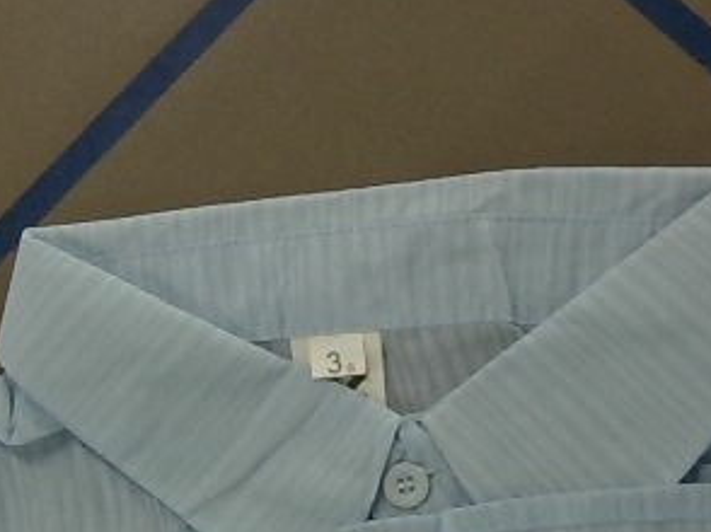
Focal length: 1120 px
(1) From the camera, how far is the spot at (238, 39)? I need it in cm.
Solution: Looks like 33.1 cm.
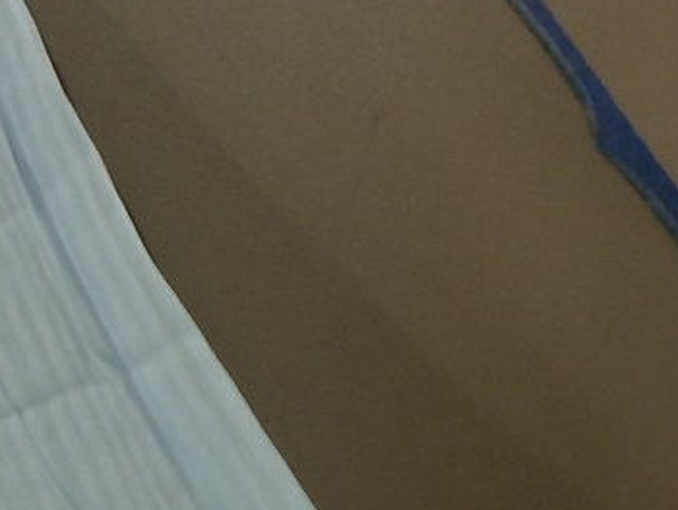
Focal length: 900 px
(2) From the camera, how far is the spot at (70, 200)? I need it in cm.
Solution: Looks like 21.7 cm.
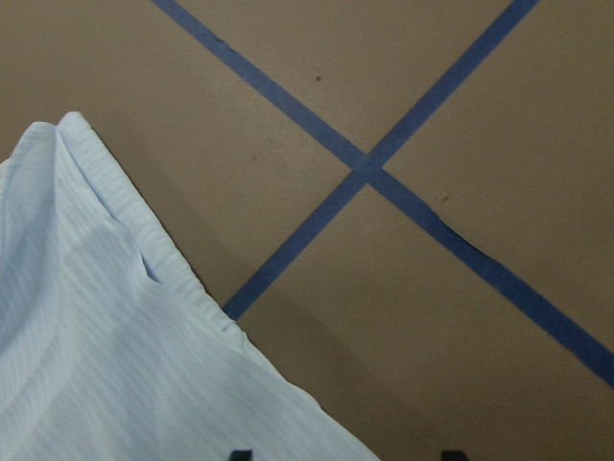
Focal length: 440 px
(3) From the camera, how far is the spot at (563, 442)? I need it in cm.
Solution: Looks like 15.9 cm.
